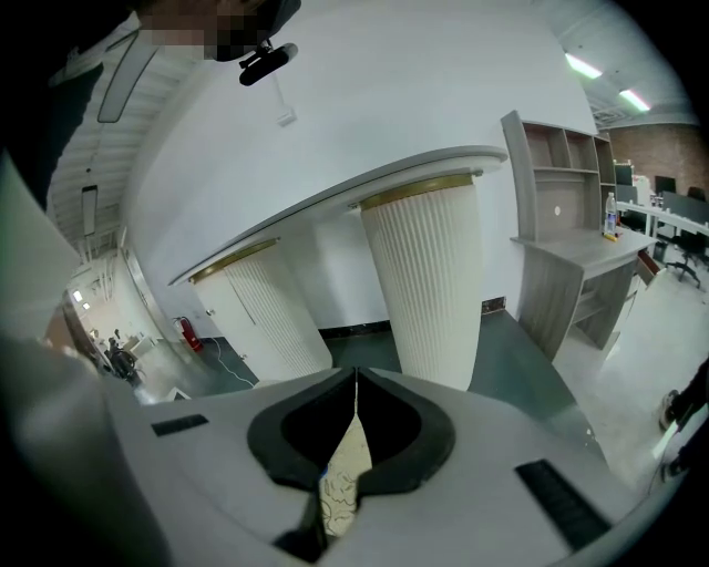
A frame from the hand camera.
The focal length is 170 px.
- Which has the larger depth value, the point at (408, 366) or the point at (443, 378)?
= point at (408, 366)
- How far does the point at (369, 145) lie from the point of view of this shot? Measure in inches. Digits only.
= 24.8
- In this image, which is closer: the point at (283, 394) or the point at (476, 297)?
= point at (283, 394)
- Which is further into the scene, the point at (264, 251) or the point at (320, 228)?
= point at (320, 228)
- Give an estimate of the distance between the point at (320, 228) and the point at (283, 394). Measure in inches. Digits only.
= 33.2
- The point at (369, 145) and the point at (408, 366): distance? Measure in inches. Digits only.
= 36.1
